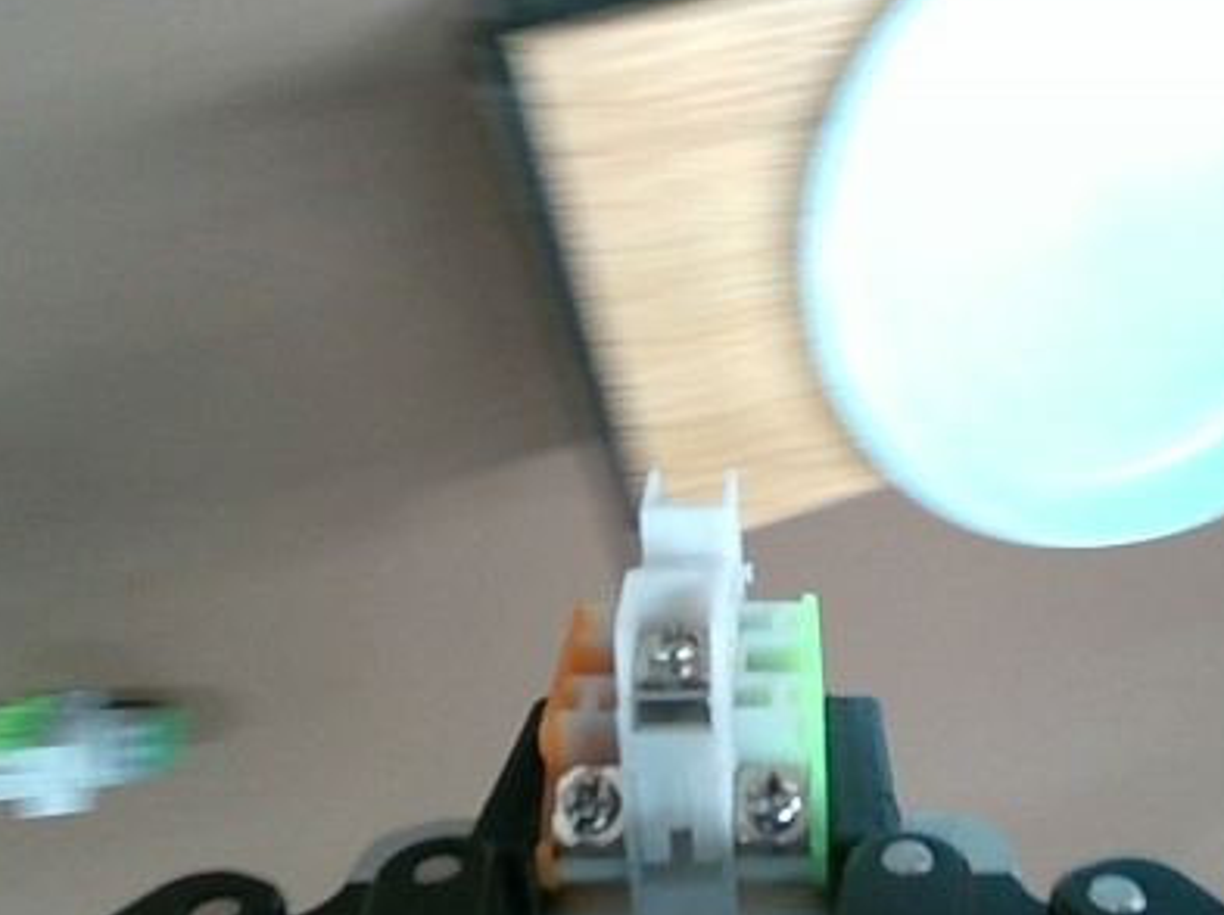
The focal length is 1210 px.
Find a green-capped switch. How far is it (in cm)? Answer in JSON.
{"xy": [63, 751], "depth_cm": 44.1}
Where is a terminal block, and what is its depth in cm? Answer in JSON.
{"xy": [683, 720], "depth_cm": 12.2}
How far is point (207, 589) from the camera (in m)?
0.470
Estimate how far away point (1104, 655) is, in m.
0.592
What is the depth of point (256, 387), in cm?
45.1
